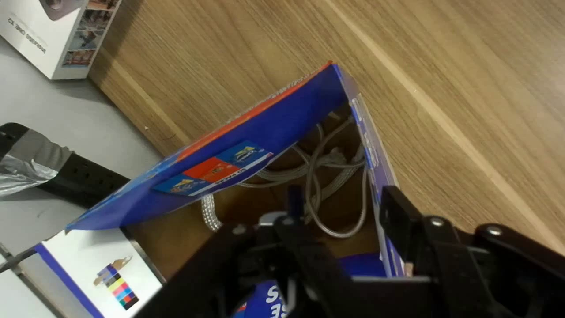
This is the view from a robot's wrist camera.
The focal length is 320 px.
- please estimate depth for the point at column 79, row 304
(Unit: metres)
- Depth: 0.312 m.
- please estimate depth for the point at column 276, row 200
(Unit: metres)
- Depth: 0.465 m.
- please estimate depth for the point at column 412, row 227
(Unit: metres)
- Depth: 0.134 m.
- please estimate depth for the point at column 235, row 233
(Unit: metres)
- Depth: 0.115 m.
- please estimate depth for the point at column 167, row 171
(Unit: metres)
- Depth: 0.227 m.
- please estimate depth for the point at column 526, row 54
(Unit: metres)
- Depth: 0.333 m.
